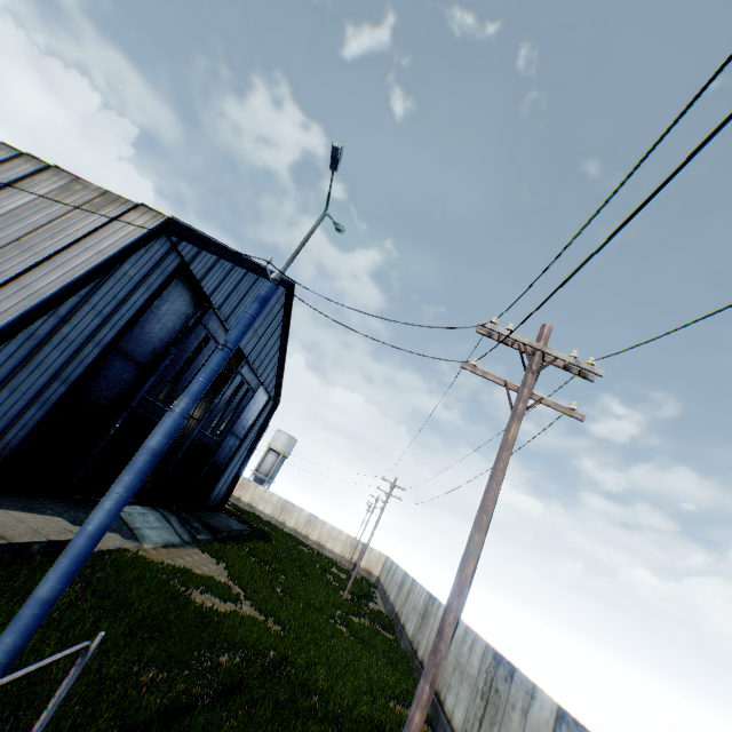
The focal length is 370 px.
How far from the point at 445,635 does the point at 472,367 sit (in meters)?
4.22

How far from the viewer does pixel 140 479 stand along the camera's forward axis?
5.07 metres

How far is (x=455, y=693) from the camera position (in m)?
13.5

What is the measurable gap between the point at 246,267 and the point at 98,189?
7469 millimetres

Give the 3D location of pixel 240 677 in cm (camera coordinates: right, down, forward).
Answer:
(-346, 861, 1011)

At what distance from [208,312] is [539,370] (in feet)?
55.7

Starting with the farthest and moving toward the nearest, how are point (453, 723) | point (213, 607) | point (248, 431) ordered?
point (248, 431) → point (213, 607) → point (453, 723)

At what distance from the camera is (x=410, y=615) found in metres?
24.4

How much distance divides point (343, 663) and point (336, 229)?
54.5 feet

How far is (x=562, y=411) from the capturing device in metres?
6.62

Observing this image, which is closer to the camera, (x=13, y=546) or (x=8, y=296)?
(x=13, y=546)

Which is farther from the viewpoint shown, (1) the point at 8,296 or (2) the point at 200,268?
(2) the point at 200,268

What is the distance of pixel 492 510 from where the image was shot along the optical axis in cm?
575

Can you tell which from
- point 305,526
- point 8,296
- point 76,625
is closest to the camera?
point 76,625

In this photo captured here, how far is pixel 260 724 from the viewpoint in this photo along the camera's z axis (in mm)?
8773

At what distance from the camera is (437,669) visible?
193 inches

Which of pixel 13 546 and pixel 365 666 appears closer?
pixel 13 546

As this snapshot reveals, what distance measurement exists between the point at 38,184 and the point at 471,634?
79.4 ft

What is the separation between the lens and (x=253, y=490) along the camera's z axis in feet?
172

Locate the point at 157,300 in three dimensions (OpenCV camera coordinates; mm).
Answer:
(-9259, -2917, 16234)

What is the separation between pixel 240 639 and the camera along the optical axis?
40.0 feet

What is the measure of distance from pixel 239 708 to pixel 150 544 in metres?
11.1

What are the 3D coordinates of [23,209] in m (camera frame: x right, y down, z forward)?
(-12.25, -5.58, 13.09)
